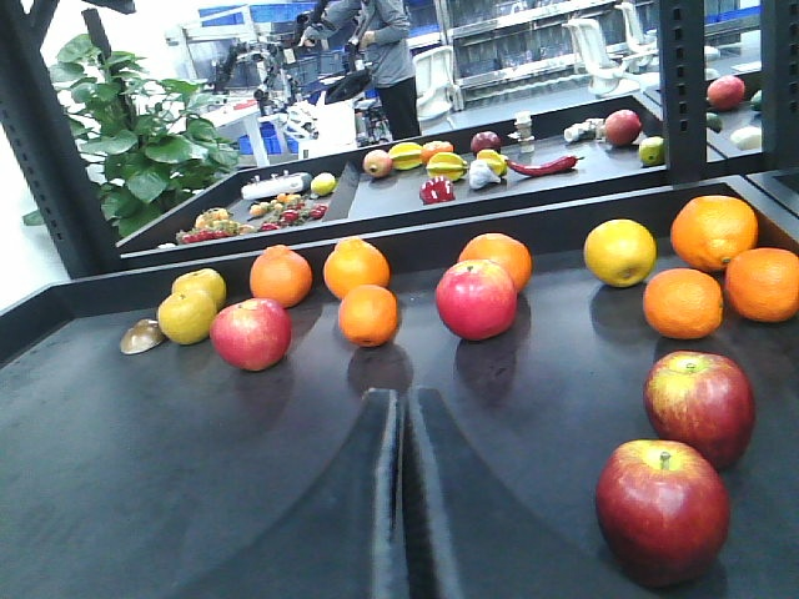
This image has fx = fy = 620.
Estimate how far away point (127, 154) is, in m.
2.437
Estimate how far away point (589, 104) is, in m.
1.596
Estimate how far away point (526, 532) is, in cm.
7.3
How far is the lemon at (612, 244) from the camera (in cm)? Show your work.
Actual size ≈ 8.4 cm
Edges: (595, 227), (644, 276)
Size in pixels = √((644 − 595)² + (276 − 227)²) = 69 px
Distance from the camera = focal length × actual size ÷ size in pixels = 620 × 8.4 ÷ 69 = 75.5 cm
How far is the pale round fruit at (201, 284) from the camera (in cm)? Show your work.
Actual size ≈ 7.7 cm
Edges: (179, 276), (225, 293)
Size in pixels = √((225 − 179)² + (293 − 276)²) = 49 px
Distance from the camera = focal length × actual size ÷ size in pixels = 620 × 7.7 ÷ 49 = 97.4 cm
